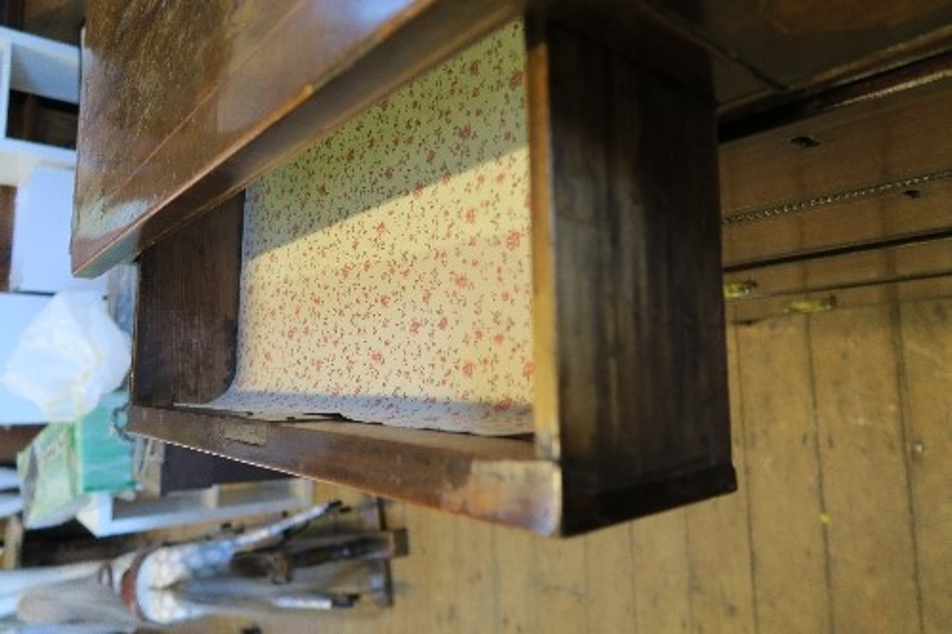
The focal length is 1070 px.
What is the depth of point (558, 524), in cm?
50.8
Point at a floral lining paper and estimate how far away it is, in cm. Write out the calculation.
Pixel: (400, 259)
Edge pixels: (332, 412), (515, 23)
Apparent size = sqrt((515 - 332)^2 + (412 - 23)^2) = 430 px
True size: about 33.0 cm
Depth = focal length * true size / apparent size = 1070 * 33.0 / 430 = 82.1 cm
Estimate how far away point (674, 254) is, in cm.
57.2
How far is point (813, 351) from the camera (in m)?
1.10
